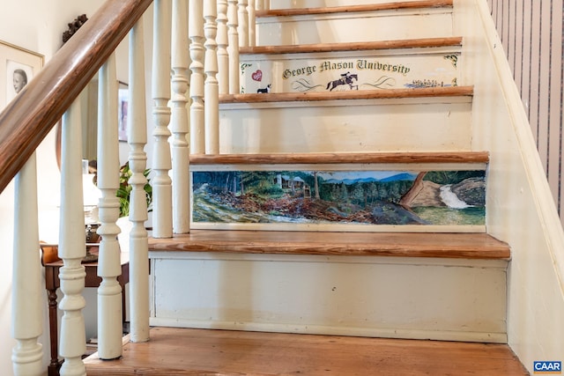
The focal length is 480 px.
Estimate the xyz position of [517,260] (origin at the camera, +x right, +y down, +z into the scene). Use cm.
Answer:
(48, 15, 98)

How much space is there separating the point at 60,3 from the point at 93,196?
1.22m

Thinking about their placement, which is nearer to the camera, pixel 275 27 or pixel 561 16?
pixel 561 16

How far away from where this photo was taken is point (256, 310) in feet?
3.73

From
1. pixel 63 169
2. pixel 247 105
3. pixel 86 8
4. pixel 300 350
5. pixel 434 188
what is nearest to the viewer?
pixel 63 169

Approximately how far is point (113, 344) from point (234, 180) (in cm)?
58

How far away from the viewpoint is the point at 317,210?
134 centimetres

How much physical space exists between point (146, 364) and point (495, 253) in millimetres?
749

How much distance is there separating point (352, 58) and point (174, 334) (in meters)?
1.21

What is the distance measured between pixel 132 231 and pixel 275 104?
0.71 meters

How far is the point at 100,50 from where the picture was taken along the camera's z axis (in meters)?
0.86

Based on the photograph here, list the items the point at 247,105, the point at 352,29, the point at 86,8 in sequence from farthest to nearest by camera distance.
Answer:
the point at 86,8, the point at 352,29, the point at 247,105

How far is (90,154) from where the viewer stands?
2980mm

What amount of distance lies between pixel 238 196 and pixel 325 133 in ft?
1.27

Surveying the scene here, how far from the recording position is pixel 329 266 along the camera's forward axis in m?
1.11

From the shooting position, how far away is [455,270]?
106 centimetres

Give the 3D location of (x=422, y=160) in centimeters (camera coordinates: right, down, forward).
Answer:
(37, -7, 127)

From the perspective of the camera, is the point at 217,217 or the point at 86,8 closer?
the point at 217,217

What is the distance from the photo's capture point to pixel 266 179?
1361mm

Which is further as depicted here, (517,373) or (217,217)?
(217,217)

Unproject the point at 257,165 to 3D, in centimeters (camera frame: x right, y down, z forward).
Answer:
(-7, -6, 135)

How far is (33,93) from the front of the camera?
0.76 metres

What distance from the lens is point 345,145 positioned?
1.57 metres
